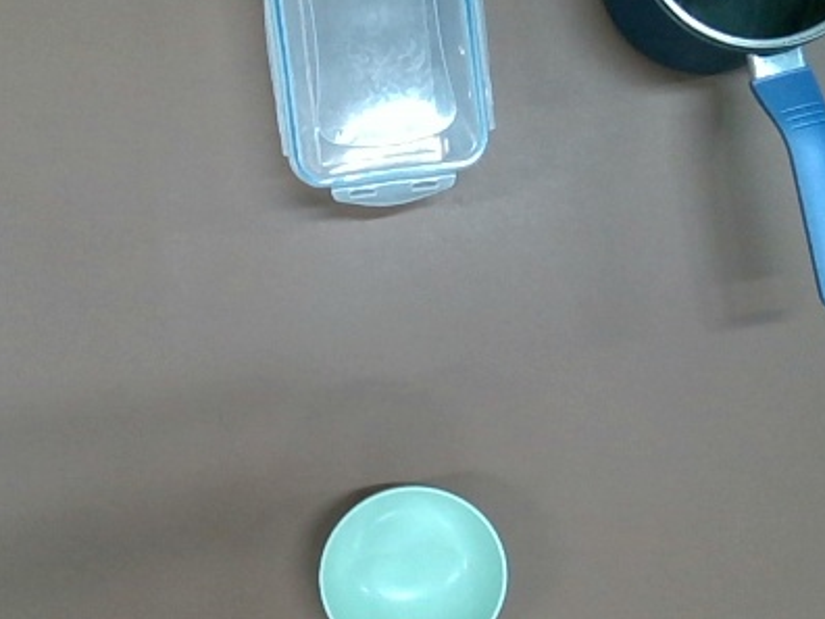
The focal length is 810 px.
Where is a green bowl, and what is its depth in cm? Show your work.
Position in the image: (413, 576)
Edges: (319, 577), (507, 577)
Span in the image = 507 - 319 = 188 px
True span ≈ 13.7 cm
Distance = focal length * true span / span in the image = 810 * 13.7 / 188 = 59.0 cm
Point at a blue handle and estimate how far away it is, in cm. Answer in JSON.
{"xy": [807, 151], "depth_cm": 50.9}
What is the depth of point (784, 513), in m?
0.617
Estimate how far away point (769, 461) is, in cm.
61.3
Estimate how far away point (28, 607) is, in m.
0.625
